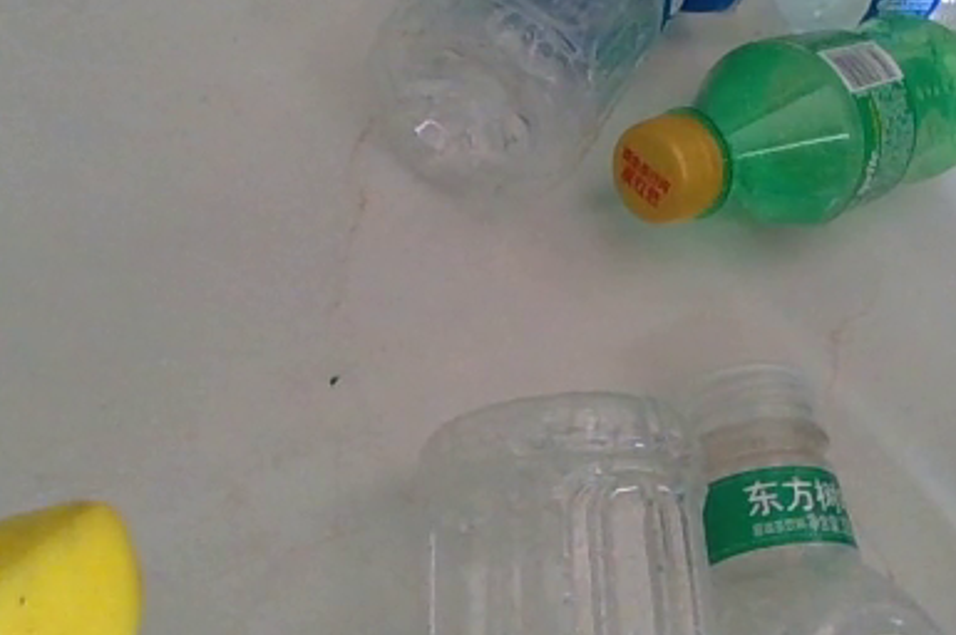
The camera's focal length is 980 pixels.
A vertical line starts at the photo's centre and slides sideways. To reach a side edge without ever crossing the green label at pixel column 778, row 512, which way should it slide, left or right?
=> left
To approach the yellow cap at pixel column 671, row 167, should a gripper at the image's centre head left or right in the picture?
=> right
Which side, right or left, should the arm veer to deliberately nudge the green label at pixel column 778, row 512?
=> right
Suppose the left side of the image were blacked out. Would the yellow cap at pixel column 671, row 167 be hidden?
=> no
